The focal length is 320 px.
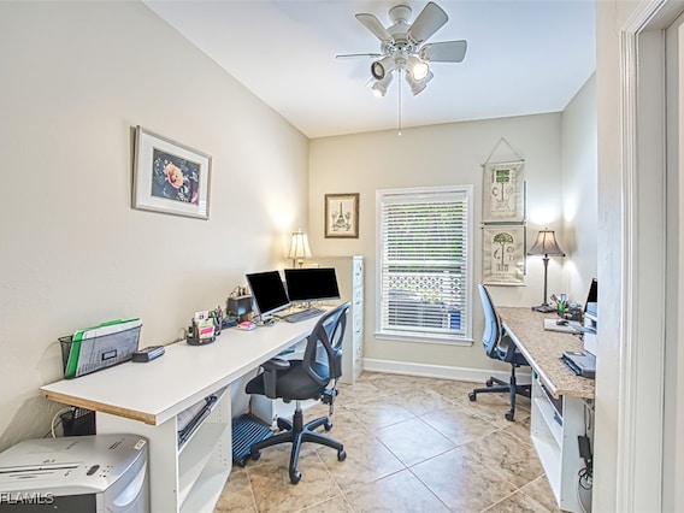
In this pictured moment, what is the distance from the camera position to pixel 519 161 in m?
3.11

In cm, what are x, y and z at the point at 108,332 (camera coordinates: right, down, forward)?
(-108, 36, 154)

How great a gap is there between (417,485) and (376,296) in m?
2.01

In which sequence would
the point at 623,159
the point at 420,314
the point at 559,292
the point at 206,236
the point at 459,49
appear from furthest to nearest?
the point at 420,314, the point at 559,292, the point at 206,236, the point at 459,49, the point at 623,159

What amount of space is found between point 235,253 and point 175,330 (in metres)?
0.78

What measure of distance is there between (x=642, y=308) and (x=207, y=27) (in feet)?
8.37

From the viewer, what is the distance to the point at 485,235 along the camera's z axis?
127 inches

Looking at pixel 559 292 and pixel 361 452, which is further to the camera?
pixel 559 292

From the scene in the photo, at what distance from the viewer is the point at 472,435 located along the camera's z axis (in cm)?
228

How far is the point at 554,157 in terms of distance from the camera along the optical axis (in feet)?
9.92

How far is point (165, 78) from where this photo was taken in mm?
1951

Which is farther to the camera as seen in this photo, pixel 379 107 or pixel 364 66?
pixel 379 107

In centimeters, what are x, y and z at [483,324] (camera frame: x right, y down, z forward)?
(147, 70, 323)

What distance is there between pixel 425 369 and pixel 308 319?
158 centimetres

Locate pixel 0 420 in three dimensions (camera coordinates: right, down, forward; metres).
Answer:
(-1.28, 0.62, 1.26)

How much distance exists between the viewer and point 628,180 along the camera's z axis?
3.17 ft

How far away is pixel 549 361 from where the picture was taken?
5.47 feet

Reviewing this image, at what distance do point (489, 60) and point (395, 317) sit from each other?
254cm

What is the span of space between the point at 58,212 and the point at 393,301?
9.60 ft

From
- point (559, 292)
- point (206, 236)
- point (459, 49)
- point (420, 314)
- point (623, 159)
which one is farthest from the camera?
point (420, 314)

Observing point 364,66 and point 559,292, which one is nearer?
point 364,66

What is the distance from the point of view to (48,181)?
1397 mm

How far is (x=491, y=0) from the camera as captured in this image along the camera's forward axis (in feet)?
5.48
